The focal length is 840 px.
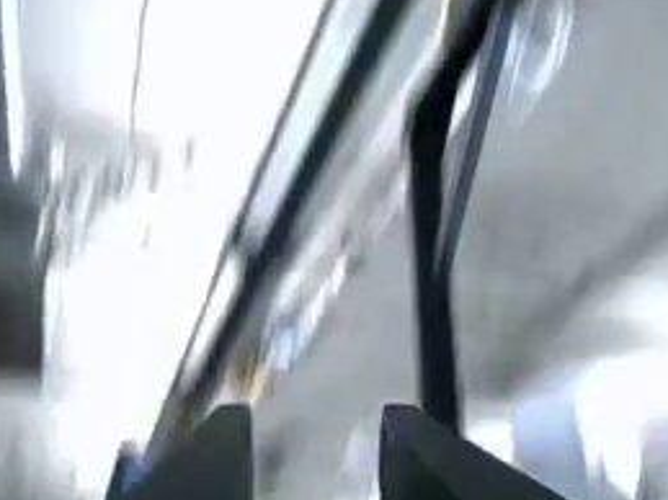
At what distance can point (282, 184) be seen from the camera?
2260 millimetres

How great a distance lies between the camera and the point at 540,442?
4.416 meters

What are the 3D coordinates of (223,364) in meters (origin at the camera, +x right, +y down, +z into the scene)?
(-0.453, 0.466, 3.334)

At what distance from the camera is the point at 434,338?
3.195ft

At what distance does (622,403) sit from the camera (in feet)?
14.891

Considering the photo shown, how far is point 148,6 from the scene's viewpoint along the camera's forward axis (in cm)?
228.8

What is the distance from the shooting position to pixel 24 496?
5.235 meters

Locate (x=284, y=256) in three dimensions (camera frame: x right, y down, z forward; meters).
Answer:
(-0.155, 0.022, 2.549)

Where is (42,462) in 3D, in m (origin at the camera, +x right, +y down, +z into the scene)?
(-1.890, 1.380, 5.180)

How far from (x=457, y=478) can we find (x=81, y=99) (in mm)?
2754

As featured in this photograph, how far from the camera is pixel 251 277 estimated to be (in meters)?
2.709

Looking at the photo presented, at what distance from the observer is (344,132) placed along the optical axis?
2008mm

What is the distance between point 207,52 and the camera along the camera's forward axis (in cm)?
247.6
